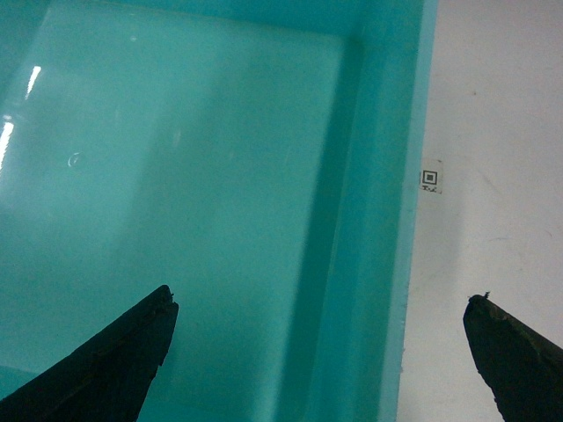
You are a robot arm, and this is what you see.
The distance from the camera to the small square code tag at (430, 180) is 7.7 inches.
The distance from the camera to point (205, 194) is 7.6 inches.
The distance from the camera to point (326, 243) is 7.3 inches.
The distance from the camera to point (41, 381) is 2.6 inches.
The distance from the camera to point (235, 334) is 6.8 inches.
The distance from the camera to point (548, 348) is 3.1 inches.
